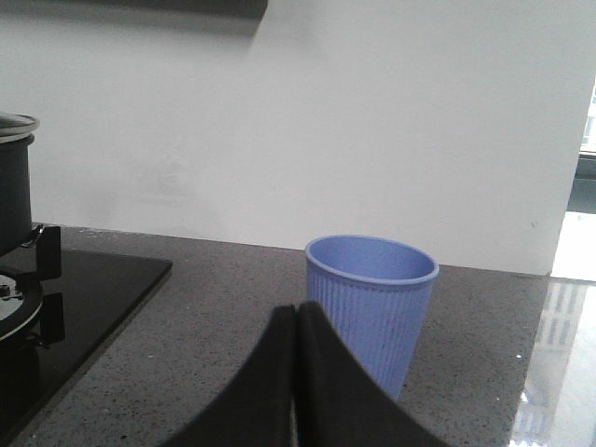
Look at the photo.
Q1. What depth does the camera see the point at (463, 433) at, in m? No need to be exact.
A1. 0.30 meters.

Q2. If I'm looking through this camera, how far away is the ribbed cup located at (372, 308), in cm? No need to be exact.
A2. 26 centimeters.

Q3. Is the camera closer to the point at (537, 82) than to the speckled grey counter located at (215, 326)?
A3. No.

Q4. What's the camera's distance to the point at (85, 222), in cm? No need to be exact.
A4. 62 centimeters.

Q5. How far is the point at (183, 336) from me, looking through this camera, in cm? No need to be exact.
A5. 38 centimeters.

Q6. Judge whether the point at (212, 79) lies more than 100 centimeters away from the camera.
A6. No.

